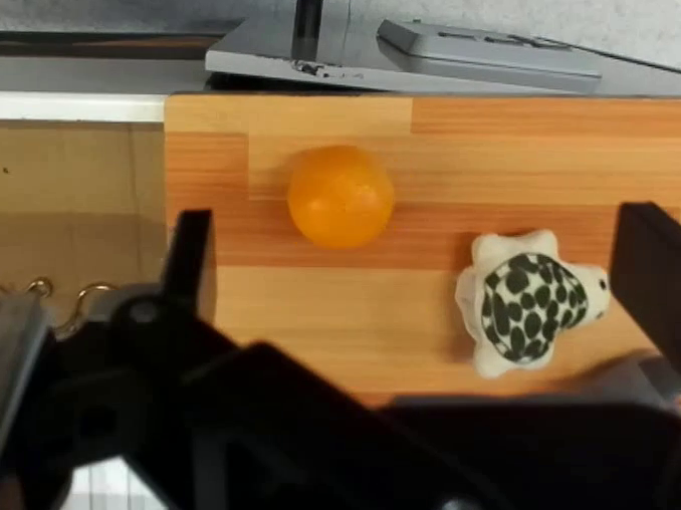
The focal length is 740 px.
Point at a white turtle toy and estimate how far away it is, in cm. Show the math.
Pixel: (527, 303)
Edges: (519, 235), (548, 363)
Span in the image = √((548 − 519)² + (363 − 235)²) = 131 px
True span ≈ 5.3 cm
Distance = focal length × true span / span in the image = 740 × 5.3 / 131 = 29.9 cm
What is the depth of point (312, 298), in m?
0.331
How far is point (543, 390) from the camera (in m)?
0.339
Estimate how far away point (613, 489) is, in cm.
8.3
